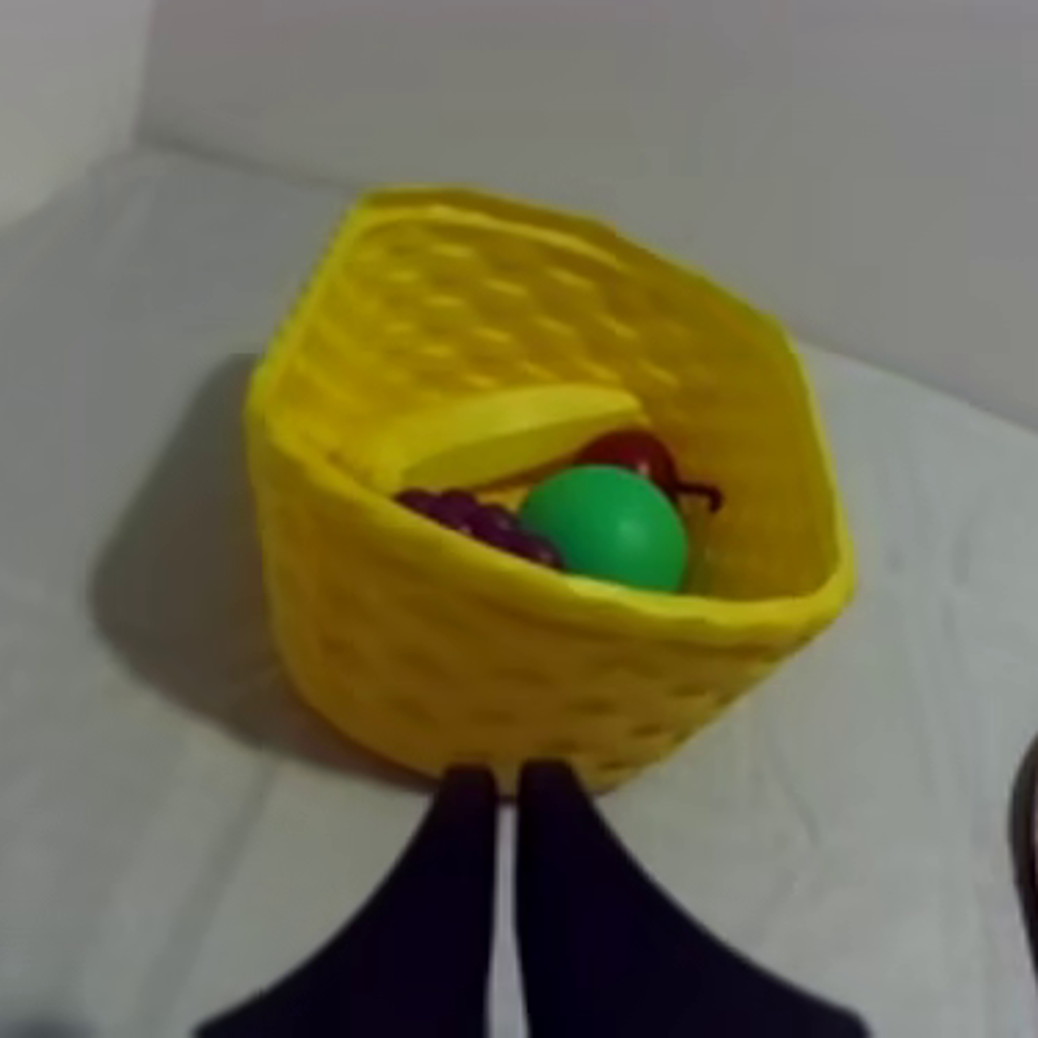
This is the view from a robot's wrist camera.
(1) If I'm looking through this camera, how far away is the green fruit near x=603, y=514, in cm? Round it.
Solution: 36 cm
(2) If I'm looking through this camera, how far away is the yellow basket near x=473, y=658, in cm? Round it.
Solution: 27 cm
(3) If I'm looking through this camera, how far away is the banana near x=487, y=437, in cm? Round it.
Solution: 43 cm
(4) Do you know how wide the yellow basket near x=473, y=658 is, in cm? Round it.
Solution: 16 cm
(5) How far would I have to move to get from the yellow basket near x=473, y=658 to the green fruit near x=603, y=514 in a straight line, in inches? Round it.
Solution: 4 in
